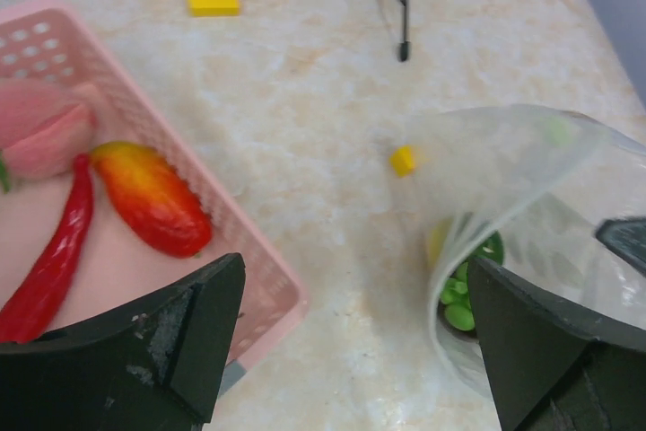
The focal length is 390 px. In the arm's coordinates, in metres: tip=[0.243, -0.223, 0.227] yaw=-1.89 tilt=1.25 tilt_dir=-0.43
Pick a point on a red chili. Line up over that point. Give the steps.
Red chili: at (20, 323)
Spot straight below the gripper: (292, 308)
Offset right in the image ≈ -0.175 m
Offset up in the image ≈ -0.012 m
Image right, in the arm's axes = (cos(yaw), sin(yaw)) = (cos(-1.89), sin(-1.89)) = (-0.314, -0.949)
Image up, in the arm's axes = (-sin(yaw), cos(yaw)) = (0.949, -0.314)
Move = offset right × image right + offset up × image up = -0.175 × (-0.314, -0.949) + (-0.012) × (0.949, -0.314) = (0.044, 0.170) m
Goal = tip + move = (0.243, -0.223) + (0.044, 0.170) = (0.287, -0.053) m
Distance to move = √(0.044² + 0.170²) = 0.176 m
Lined up to begin with (within 0.02 m)? 0.176 ≥ 0.02, so no
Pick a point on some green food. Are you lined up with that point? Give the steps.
Green food: at (458, 314)
Spot straight below the gripper: (292, 308)
Offset right in the image ≈ 0.130 m
Offset up in the image ≈ 0.001 m
Image right, in the arm's axes = (cos(yaw), sin(yaw)) = (cos(-1.89), sin(-1.89)) = (-0.314, -0.949)
Image up, in the arm's axes = (-sin(yaw), cos(yaw)) = (0.949, -0.314)
Move = offset right × image right + offset up × image up = 0.130 × (-0.314, -0.949) + 0.001 × (0.949, -0.314) = (-0.040, -0.124) m
Goal = tip + move = (0.243, -0.223) + (-0.040, -0.124) = (0.203, -0.347) m
Distance to move = √((-0.040)² + (-0.124)²) = 0.130 m
Lined up (within 0.02 m)? 0.130 ≥ 0.02, so no
